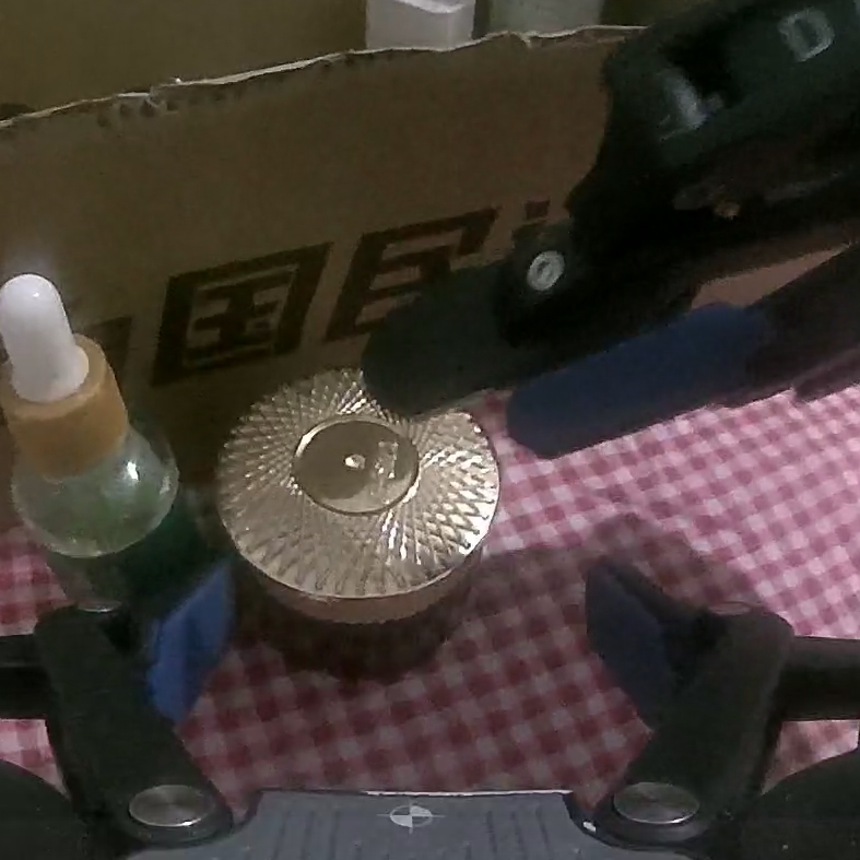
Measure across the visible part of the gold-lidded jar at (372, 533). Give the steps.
Actual size: about 5.1 cm
Edge pixels: (217, 482), (470, 565)
Apparent size = sqrt((470 - 217)^2 + (565 - 482)^2) = 266 px
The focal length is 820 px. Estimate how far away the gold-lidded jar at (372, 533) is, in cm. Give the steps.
Distance from the camera = focal length * actual size / apparent size = 820 * 5.1 / 266 = 15.7 cm
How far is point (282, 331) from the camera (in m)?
0.178
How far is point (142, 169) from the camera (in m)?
0.134
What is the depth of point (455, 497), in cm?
15.3
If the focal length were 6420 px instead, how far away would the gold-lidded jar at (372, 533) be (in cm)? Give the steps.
Distance from the camera = focal length * actual size / apparent size = 6420 * 5.1 / 266 = 123.1 cm
